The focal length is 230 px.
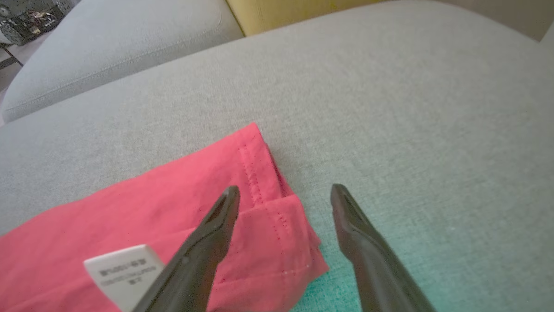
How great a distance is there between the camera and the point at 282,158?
0.163m

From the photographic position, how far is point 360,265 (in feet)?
0.237

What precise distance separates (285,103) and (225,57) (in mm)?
133

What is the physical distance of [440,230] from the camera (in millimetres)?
118

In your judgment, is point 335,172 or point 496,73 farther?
point 496,73

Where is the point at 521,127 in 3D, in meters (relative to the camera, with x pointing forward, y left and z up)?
(0.150, -0.171, 0.020)

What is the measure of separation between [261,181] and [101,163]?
0.505 feet

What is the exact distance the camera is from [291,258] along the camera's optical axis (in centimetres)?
9.9

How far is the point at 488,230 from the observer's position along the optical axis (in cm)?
11.4

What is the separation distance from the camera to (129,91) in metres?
0.274

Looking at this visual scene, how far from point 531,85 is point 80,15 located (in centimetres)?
97.7

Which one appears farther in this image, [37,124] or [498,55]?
[37,124]

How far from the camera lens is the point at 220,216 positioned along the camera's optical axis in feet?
0.286

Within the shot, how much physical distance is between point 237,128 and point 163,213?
93 millimetres

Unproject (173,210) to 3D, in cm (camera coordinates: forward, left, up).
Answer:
(12.0, 5.5, -2.9)

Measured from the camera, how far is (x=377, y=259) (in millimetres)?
67

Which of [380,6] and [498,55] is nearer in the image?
[498,55]
